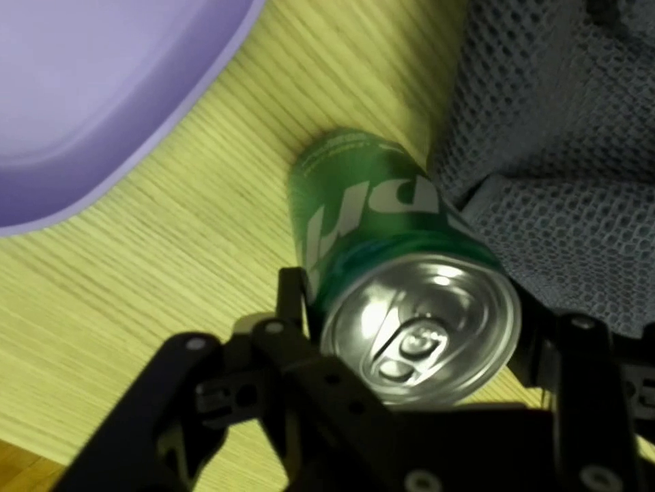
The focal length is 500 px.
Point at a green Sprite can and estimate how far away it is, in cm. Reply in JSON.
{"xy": [414, 301], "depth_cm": 13.4}
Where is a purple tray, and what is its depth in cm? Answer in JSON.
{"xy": [26, 93], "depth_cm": 18.6}
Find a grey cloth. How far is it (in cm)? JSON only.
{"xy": [581, 162], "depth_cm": 22.1}
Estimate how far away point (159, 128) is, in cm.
17.0
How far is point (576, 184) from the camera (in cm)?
21.3
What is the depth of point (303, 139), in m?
0.21
